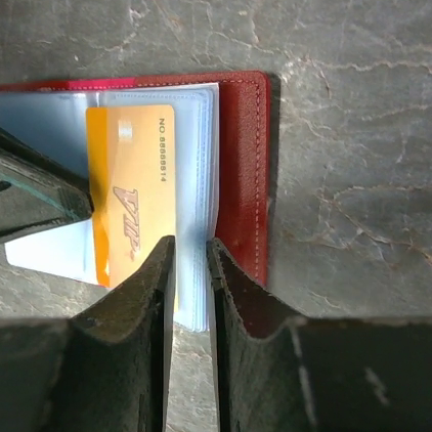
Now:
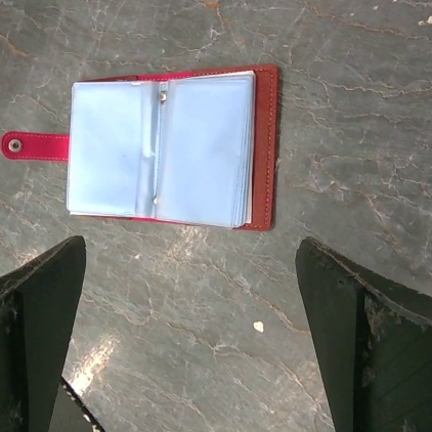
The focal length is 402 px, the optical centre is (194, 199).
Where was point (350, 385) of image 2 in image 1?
on the gripper
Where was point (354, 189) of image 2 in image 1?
[400, 241]
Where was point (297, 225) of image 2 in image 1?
[315, 300]
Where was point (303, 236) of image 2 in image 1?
[327, 317]
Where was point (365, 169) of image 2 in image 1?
[415, 205]
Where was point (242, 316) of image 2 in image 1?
hidden
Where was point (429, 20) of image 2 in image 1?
out of view
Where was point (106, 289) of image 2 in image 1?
hidden
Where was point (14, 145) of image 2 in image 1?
out of view
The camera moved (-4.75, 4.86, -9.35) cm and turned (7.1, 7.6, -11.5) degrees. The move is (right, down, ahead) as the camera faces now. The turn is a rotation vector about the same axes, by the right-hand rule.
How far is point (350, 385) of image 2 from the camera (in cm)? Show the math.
In image 1: it moves with the camera, so can't triangulate
Estimated depth ~ 10.0 cm
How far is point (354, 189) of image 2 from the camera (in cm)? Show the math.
In image 1: (400, 241)
Lens distortion: small
With the camera's turn undone = (400, 241) rotated by (-7.1, -7.6, 11.5) degrees = (324, 323)
Shift in y = 323 - 189 = 134 px
Pixels from centre = 323 - 199 = 124 px
Depth = (focal length * move down - pixels from centre * move ahead) / shift = (402 * 4.86 - 124 * (-9.35)) / 134 = (1953.72 - (-1159.4)) / 134 = 3113.12 / 134 = 23.2 cm
